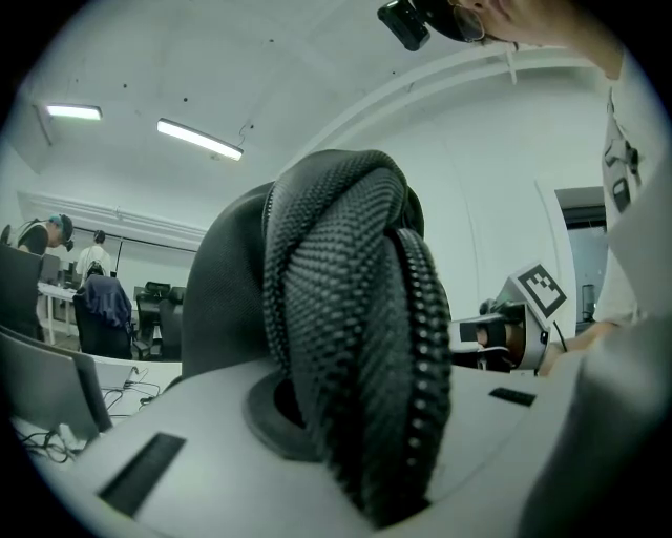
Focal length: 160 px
> Between point 475,188 and point 318,133, what's closest to the camera?
point 475,188
> depth from camera for point 222,173
Roughly is fine.
86 inches
> What's the additional depth of point 440,148 compared with point 474,257? Roughly is fine.
7 inches
> Depth-wise, which is further back, point 265,160 or point 449,220?
point 265,160
